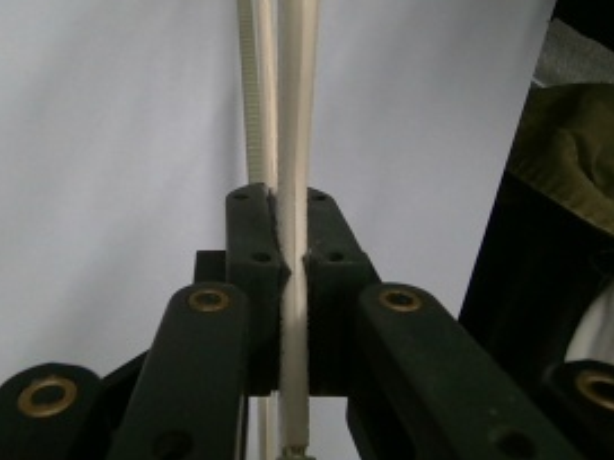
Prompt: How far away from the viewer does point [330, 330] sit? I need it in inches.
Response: Depth: 3.4 inches.

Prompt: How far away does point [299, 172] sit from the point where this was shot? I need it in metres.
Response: Maybe 0.087 metres.

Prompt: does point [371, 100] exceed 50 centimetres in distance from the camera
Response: no

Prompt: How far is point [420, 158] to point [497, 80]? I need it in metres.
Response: roughly 0.072 metres

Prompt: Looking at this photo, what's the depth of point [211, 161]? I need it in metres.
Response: 0.178 metres or so.

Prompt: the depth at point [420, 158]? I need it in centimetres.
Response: That's 21.7 centimetres.

